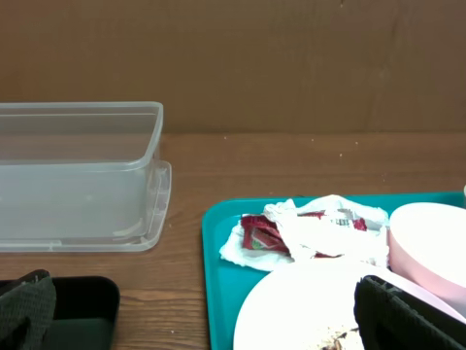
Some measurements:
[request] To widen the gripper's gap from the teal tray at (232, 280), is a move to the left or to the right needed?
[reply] left
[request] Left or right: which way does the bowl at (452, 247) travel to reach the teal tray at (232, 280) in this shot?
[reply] left
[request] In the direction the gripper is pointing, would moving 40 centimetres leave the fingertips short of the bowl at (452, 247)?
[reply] no
